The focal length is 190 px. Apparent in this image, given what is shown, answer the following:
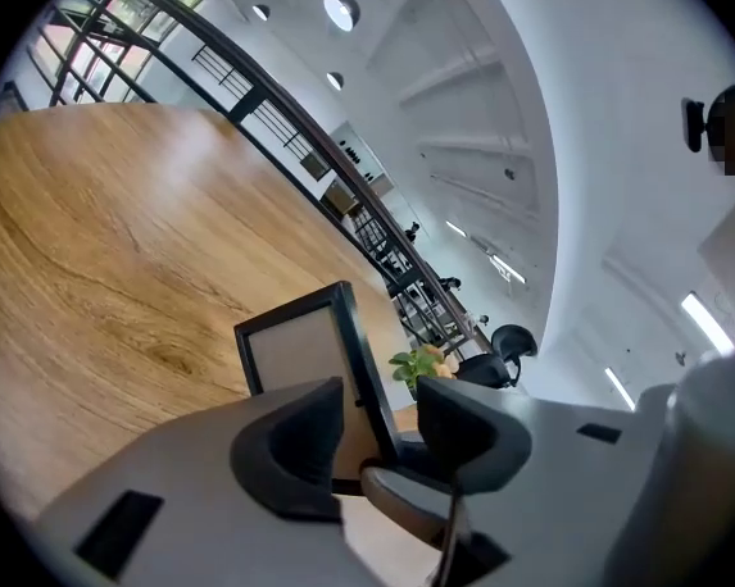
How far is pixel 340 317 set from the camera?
100mm

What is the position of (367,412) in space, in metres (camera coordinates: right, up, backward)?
(-0.001, -0.065, -0.097)

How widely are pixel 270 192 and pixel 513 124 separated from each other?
341.5 cm

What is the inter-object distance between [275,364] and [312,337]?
32 millimetres

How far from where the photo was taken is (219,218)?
24.9 cm

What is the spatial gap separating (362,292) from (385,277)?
0.63 metres

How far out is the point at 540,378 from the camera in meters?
3.37

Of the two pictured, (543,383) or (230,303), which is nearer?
(230,303)

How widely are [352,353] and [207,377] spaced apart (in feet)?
0.47

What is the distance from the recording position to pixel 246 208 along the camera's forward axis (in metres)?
0.33

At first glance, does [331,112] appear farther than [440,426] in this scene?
Yes

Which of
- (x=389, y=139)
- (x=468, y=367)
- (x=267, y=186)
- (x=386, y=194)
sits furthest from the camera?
(x=386, y=194)

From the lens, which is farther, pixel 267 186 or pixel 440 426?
pixel 267 186

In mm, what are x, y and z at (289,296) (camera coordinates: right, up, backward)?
(-126, -6, -301)

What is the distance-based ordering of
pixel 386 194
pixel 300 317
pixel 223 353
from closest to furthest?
pixel 300 317 → pixel 223 353 → pixel 386 194

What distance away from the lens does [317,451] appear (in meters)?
0.07

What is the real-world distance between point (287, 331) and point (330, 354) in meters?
0.03

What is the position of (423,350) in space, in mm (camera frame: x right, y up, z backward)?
(96, -99, -316)

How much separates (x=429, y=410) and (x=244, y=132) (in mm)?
961

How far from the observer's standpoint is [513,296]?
4.36 meters

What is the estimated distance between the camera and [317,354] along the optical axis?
10.2 cm

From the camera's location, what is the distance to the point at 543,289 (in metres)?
1.96

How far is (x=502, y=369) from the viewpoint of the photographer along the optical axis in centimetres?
59.6
